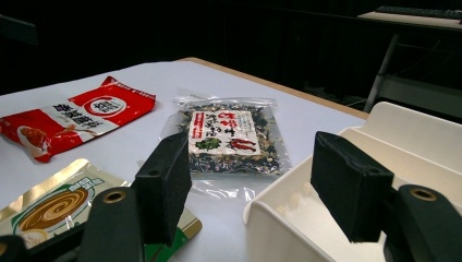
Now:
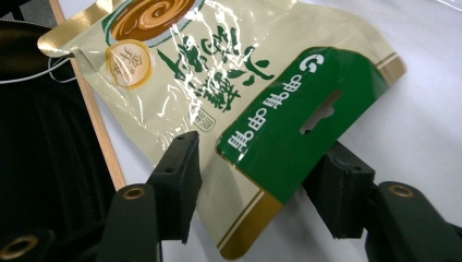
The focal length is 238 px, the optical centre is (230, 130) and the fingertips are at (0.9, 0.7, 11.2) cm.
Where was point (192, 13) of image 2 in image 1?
[83, 206]
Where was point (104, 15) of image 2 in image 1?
[12, 214]
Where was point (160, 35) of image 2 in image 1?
[58, 223]
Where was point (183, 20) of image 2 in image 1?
[76, 211]
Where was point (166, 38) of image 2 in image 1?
[61, 225]
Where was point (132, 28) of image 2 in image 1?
[36, 221]
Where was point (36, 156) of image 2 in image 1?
out of view
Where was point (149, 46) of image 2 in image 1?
[48, 231]
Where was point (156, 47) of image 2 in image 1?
[53, 231]
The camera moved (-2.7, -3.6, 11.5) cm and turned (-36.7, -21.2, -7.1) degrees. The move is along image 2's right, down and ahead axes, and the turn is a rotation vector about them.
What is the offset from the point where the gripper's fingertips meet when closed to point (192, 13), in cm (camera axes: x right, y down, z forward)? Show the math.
Match in image 1: (83, 206)
Lens distortion: small, but there's too little parallax to triangulate reliably
Depth ≈ 14.1 cm
Right of the camera = (x - centre x) × depth / focal length = (192 - 230) × 14.1 / 238 = -2.3 cm
Down from the camera = (y - centre y) × depth / focal length = (13 - 130) × 14.1 / 238 = -6.9 cm
Offset = (right, down, depth) - fingertips = (-2.3, -6.9, 14.1) - (0.9, 0.7, 11.2) = (-3.2, -7.6, 2.9) cm
Between the fingers? no
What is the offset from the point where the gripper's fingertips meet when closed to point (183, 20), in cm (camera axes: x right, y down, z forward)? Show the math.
Match in image 1: (76, 211)
Lens distortion: small, but there's too little parallax to triangulate reliably
Depth ≈ 14.0 cm
Right of the camera = (x - centre x) × depth / focal length = (183 - 230) × 14.0 / 238 = -2.8 cm
Down from the camera = (y - centre y) × depth / focal length = (20 - 130) × 14.0 / 238 = -6.5 cm
Offset = (right, down, depth) - fingertips = (-2.8, -6.5, 14.0) - (0.9, 0.7, 11.2) = (-3.7, -7.2, 2.8) cm
Between the fingers? no
